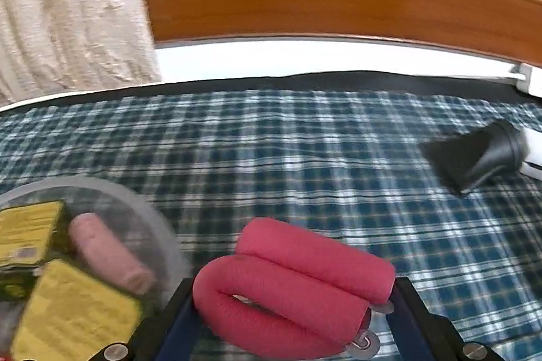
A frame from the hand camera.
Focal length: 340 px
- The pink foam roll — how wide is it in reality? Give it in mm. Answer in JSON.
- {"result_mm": 52}
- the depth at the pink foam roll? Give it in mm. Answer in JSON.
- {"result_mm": 95}
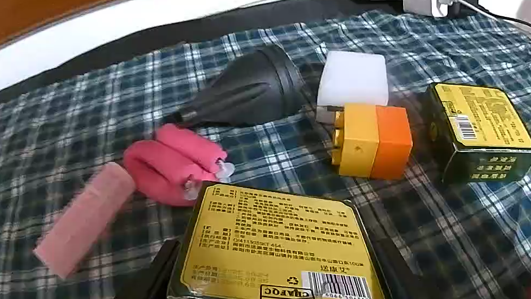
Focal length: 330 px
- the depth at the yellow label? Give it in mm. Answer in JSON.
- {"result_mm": 97}
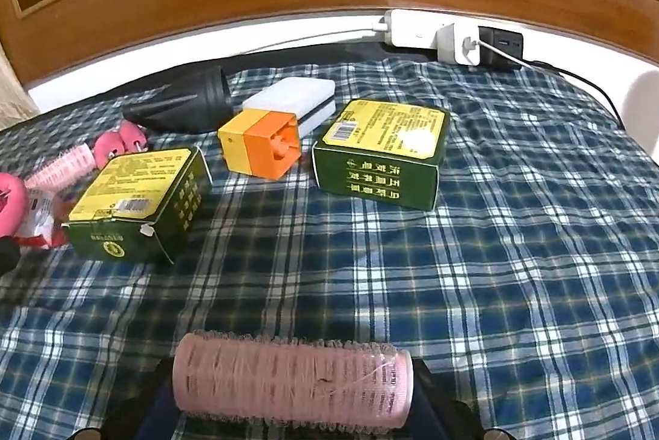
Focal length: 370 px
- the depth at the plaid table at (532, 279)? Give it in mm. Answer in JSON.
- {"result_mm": 152}
